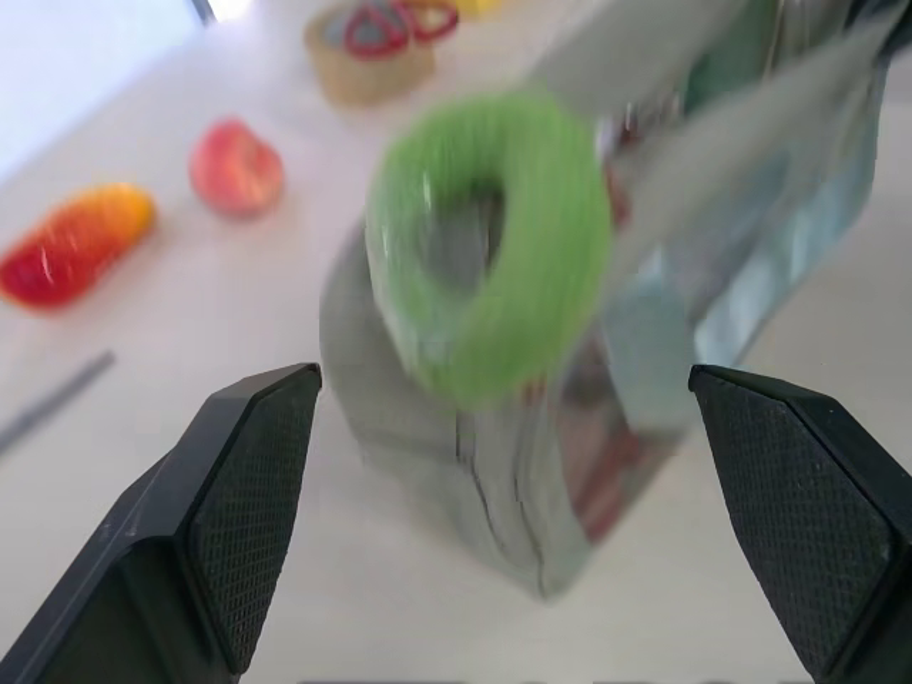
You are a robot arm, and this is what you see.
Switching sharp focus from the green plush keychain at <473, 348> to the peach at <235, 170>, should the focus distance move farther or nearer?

farther

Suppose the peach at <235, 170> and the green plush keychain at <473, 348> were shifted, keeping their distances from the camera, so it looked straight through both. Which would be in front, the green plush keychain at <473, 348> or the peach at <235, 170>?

the green plush keychain

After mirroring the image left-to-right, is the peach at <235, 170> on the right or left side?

right

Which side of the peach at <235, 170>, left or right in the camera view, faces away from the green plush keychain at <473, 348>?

left

